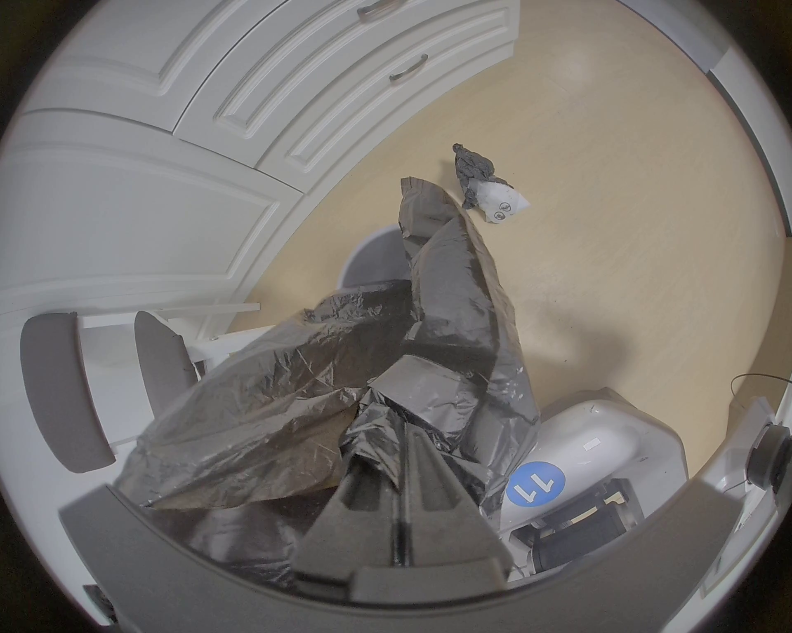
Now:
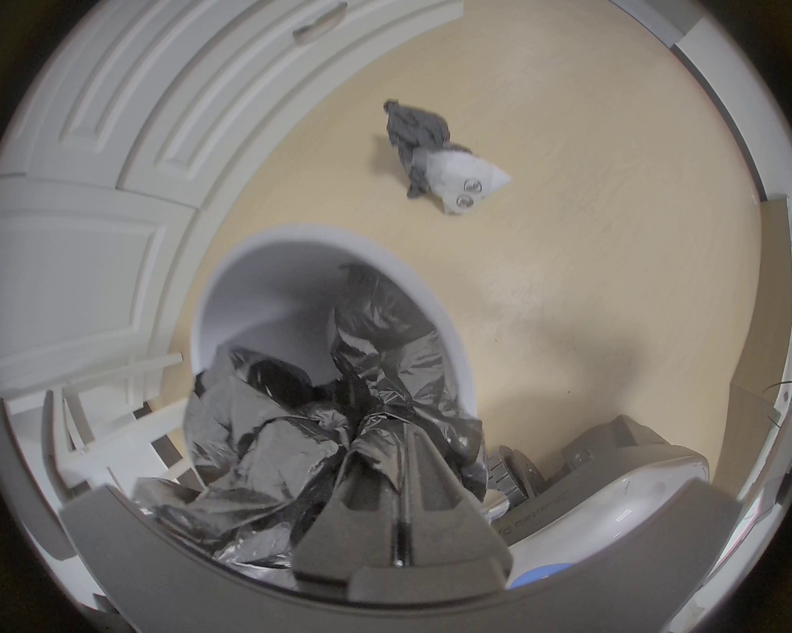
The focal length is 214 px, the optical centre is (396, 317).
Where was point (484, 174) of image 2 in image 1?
[513, 200]
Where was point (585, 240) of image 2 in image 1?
[586, 249]
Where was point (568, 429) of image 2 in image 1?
[564, 394]
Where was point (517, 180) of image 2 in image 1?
[538, 202]
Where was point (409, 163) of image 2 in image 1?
[466, 187]
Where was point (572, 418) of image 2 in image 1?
[567, 384]
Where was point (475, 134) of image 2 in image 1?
[513, 166]
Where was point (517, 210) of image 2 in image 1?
[536, 224]
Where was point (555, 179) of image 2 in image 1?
[568, 203]
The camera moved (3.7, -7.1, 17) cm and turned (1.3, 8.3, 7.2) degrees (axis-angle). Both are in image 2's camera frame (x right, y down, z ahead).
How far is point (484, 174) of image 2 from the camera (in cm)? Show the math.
Match in image 1: (513, 200)
Lens distortion: too large to triangulate
Depth ≈ 23.1 cm
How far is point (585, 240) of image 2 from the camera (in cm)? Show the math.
Match in image 1: (586, 249)
Lens distortion: too large to triangulate
Depth ≈ 28.4 cm
